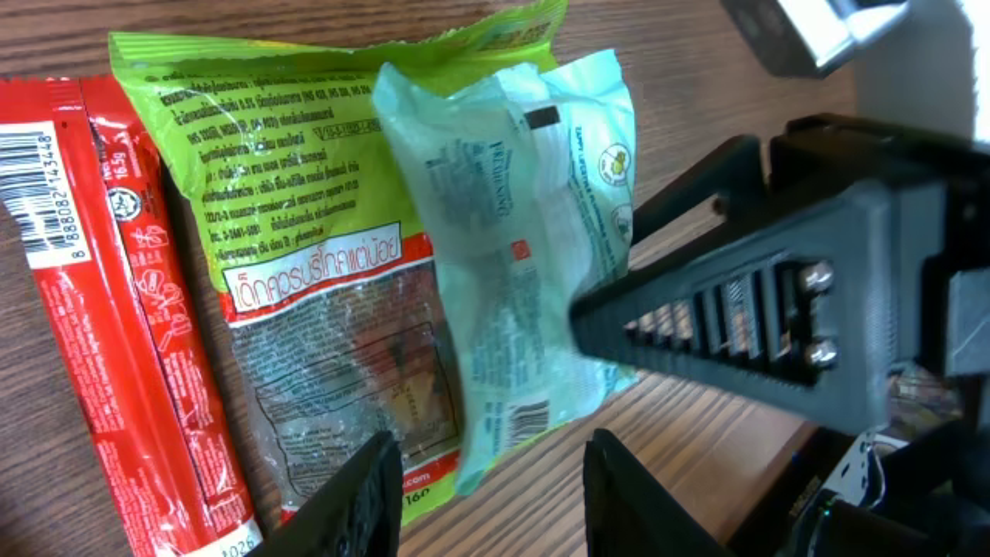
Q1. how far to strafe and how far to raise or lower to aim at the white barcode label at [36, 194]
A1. Left by 10.4 centimeters; up by 4.0 centimeters.

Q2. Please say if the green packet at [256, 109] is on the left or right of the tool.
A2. Left.

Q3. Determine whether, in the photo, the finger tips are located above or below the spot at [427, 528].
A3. Above.

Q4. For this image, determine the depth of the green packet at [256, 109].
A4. 11.9 centimeters.

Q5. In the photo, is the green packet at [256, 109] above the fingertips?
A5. Yes.

